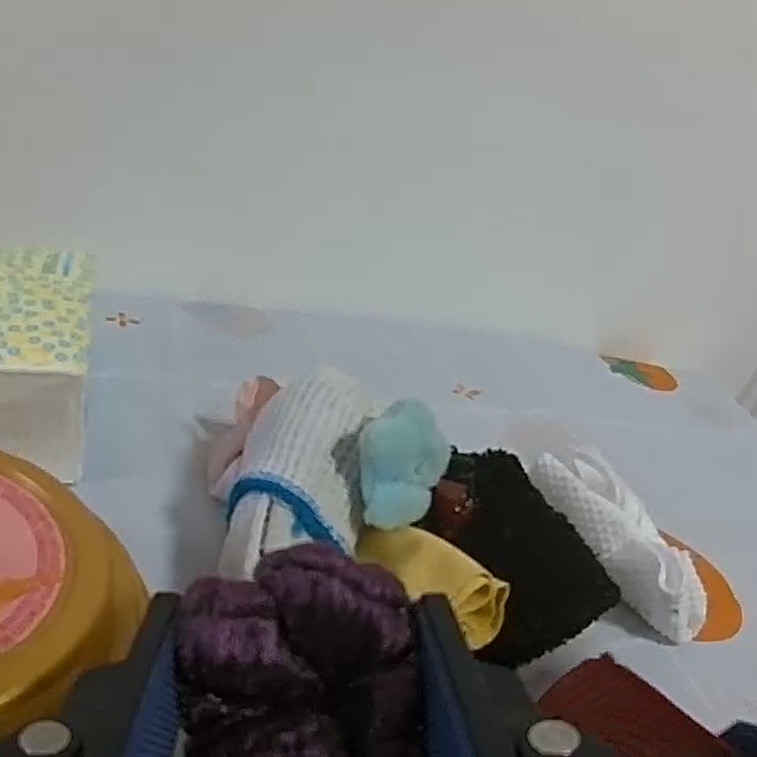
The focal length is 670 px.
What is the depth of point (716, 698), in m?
0.22
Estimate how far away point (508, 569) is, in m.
0.22
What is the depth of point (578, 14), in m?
0.37
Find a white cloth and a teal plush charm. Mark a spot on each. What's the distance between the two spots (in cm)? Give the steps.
White cloth: pixel (653, 573), depth ≈ 24.1 cm
Teal plush charm: pixel (405, 454), depth ≈ 20.8 cm
Gap in the image plane ≈ 12.0 cm
Depth gap = 24.1 - 20.8 = 3.3 cm
Straight-line distance = √(gap in the image plane² + depth gap²) = √(12.0² + 3.3²) = 12.4 cm
